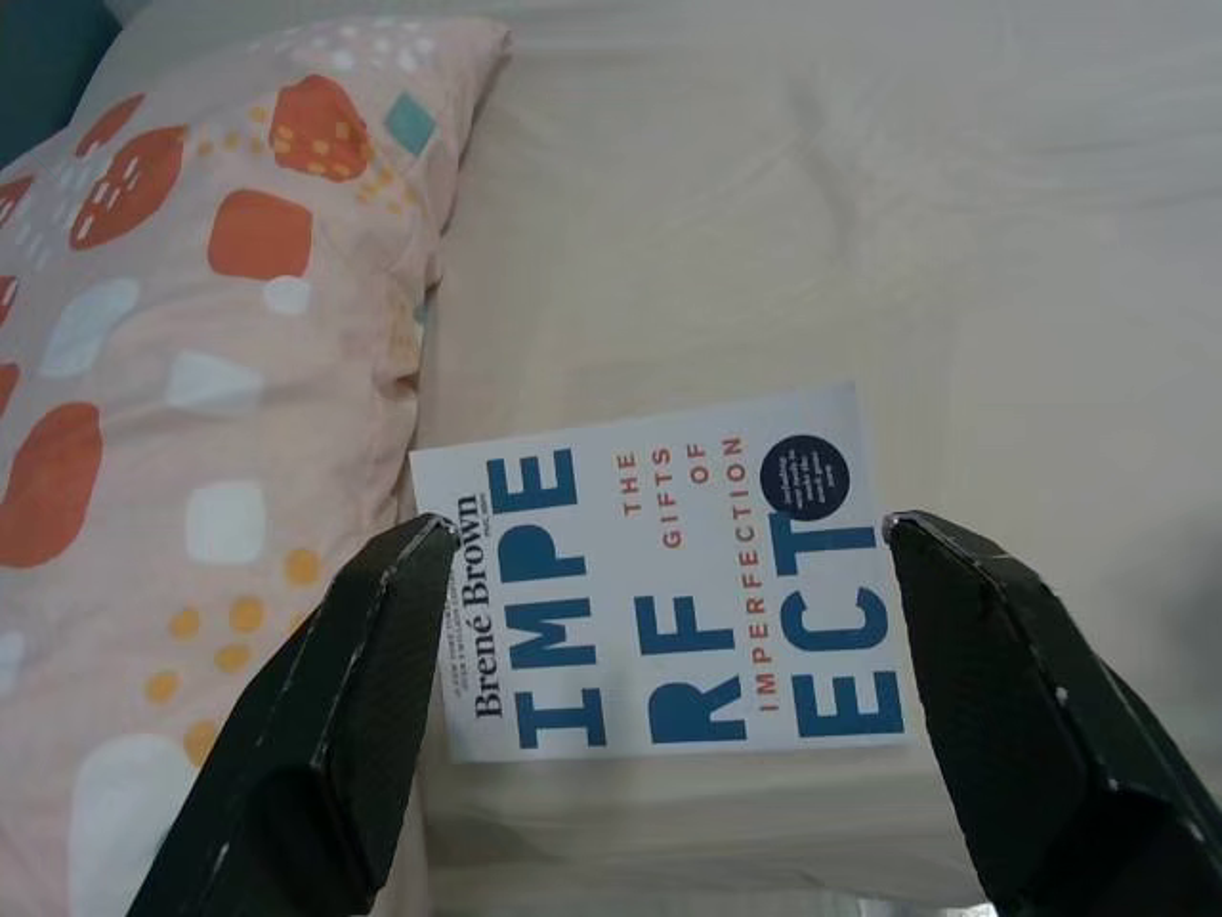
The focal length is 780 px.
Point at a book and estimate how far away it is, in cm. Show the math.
Position in the image: (659, 583)
Opposite edges: (636, 418), (689, 754)
Size in pixels = sqrt((689 - 636)^2 + (754 - 418)^2) = 340 px
True size ≈ 14.6 cm
Distance = focal length * true size / size in pixels = 780 * 14.6 / 340 = 33.5 cm
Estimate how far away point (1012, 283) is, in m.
0.402
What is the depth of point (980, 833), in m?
0.084
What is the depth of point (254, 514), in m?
0.337
